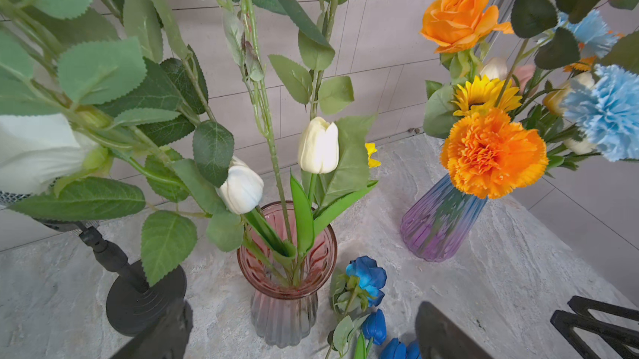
If you stood behind the camera looking the way it points, which hand would be on the side of the vase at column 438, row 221: right or left?
Right
Is the claim 'the vase is not on the right side of the photo' correct?
No
